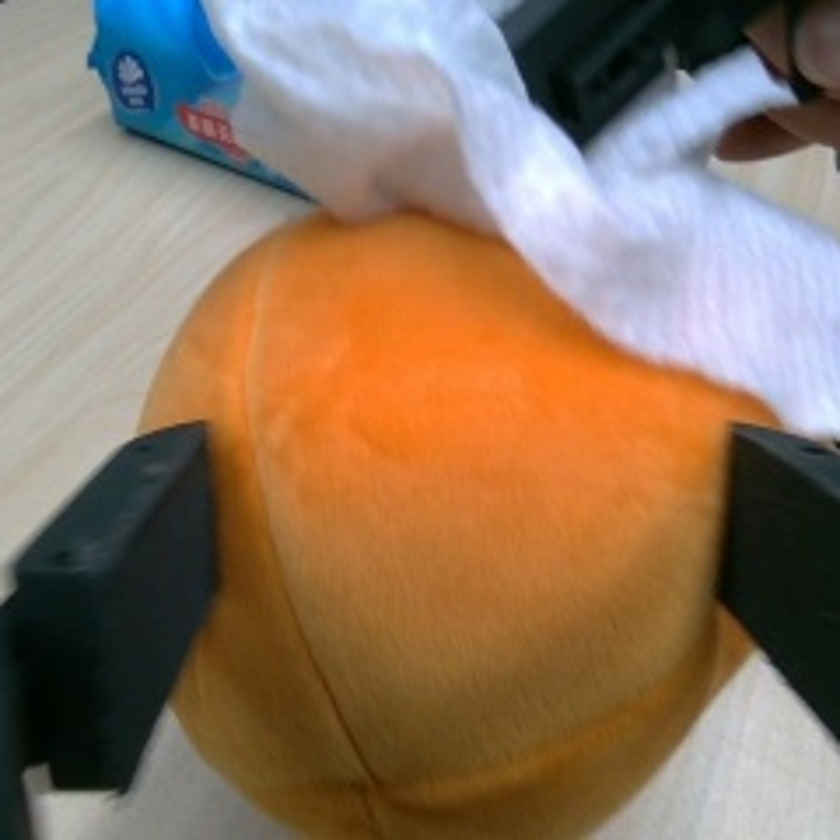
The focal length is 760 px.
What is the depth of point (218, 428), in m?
0.090
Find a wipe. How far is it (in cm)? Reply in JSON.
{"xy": [386, 113], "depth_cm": 10.4}
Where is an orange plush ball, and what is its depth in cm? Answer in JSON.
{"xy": [467, 649], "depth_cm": 8.1}
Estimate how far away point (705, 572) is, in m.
0.090
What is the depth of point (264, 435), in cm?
8.7
